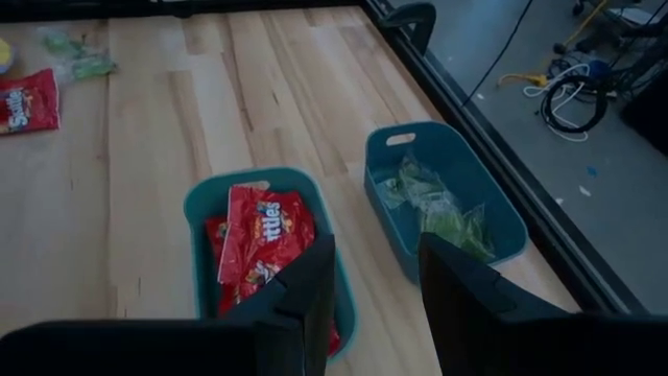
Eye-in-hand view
Which side, left or right, should the arm veer to deliberately nudge the red candy packet located at [28, 94]? Answer: Left
Would the small teal bin located at [442, 150] have to move rightward in the picture to reach its centre? Answer: No
To get rid of the part of the small teal bin located at [442, 150] with a single half-width crop, which side should I cut away, right or left? Answer: Right
Going by the picture, should the red candy packet located at [28, 94] be shifted right or left to make it more off-centre? Answer: Left
